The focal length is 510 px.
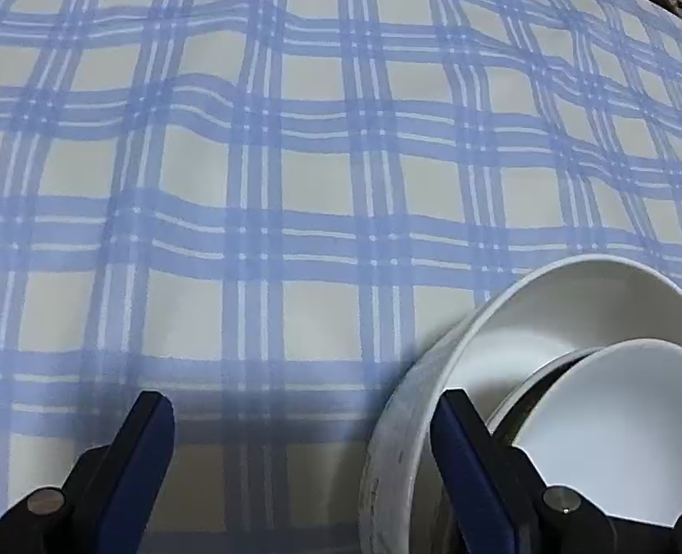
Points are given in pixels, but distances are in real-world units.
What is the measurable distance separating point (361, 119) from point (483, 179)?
0.196 feet

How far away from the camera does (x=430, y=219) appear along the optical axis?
0.665ft

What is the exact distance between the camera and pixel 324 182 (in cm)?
19.8

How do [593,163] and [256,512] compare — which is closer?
[256,512]

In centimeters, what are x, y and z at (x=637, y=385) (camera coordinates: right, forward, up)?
(9.0, 13.1, -3.3)

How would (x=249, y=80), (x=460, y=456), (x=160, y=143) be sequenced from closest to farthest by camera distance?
(x=460, y=456) < (x=160, y=143) < (x=249, y=80)

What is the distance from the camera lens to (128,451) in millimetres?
86

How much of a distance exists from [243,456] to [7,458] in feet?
0.26

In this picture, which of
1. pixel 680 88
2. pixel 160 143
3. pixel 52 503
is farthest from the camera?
pixel 680 88

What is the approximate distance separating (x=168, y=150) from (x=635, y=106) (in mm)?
279

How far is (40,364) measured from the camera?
145 millimetres

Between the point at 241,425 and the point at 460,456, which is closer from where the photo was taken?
the point at 460,456

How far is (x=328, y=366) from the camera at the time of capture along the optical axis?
172 mm

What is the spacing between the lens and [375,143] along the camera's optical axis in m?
0.21

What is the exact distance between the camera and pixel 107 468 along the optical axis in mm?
80

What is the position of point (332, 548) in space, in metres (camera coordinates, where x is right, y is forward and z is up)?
(-0.002, 0.150, -0.089)

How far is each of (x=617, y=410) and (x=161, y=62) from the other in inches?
8.72

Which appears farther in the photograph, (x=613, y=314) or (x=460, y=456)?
(x=613, y=314)

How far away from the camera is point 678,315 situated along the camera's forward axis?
15.1 cm

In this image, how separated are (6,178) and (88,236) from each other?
4.6cm

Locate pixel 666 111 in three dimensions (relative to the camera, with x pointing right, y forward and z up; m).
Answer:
(0.228, 0.284, 0.113)

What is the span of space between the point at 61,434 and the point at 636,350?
175 millimetres

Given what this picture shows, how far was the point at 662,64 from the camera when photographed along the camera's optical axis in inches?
12.03
